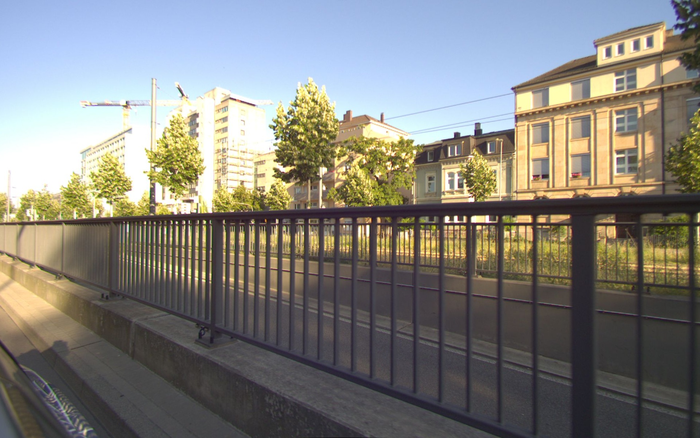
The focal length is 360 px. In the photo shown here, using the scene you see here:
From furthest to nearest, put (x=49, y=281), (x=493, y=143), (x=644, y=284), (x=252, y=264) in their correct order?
(x=493, y=143), (x=252, y=264), (x=644, y=284), (x=49, y=281)

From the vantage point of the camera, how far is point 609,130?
111ft

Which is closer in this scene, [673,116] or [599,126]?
[673,116]

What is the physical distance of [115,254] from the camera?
4.32m

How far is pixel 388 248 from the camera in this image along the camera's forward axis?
73.5 ft

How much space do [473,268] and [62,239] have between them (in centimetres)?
767

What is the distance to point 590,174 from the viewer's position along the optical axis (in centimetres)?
3500

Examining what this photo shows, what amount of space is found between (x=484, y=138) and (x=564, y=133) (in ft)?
26.8

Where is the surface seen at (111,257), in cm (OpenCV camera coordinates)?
(-282, 46, 440)

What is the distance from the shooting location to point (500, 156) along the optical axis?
133ft

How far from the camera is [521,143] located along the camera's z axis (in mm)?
39037

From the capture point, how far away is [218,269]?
12449mm

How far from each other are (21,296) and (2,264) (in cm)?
395

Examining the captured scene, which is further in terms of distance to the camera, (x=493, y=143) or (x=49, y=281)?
(x=493, y=143)

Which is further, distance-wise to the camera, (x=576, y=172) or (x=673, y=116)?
(x=576, y=172)

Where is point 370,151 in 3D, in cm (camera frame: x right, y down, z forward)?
(325, -816, 4589)

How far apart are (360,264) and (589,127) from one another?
120 ft

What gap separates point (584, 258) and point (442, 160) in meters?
29.4

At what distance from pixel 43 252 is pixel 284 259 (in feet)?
17.3

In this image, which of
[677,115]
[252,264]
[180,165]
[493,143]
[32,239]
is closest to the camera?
[32,239]

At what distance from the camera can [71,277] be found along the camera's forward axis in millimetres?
6377

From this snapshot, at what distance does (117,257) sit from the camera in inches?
172

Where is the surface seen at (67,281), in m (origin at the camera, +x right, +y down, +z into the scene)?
(-4.55, 1.02, 5.98)
